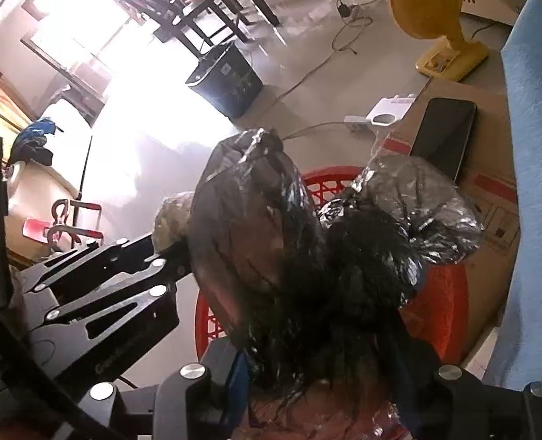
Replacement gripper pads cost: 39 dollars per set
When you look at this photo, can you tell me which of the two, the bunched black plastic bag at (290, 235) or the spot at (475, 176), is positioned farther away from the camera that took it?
the spot at (475, 176)
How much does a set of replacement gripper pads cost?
39 dollars
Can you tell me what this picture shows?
A black robotic gripper is at a bunched black plastic bag over a red container, with a phone on cardboard to the right and a pale floor behind.
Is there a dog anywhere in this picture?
No, there isn't.
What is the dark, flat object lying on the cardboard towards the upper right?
A smartphone
